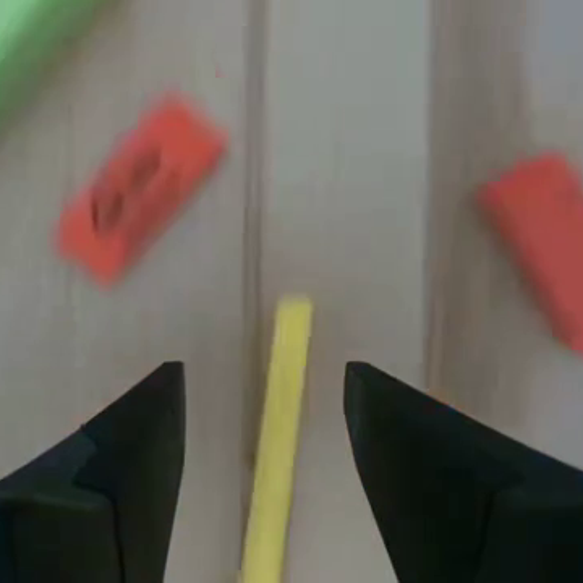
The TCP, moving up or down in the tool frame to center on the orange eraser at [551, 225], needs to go 3 centimetres up.
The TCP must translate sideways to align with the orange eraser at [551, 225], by 7 centimetres to the right.
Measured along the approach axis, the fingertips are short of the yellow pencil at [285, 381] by 2 centimetres.
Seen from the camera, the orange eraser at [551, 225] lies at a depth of 13 centimetres.
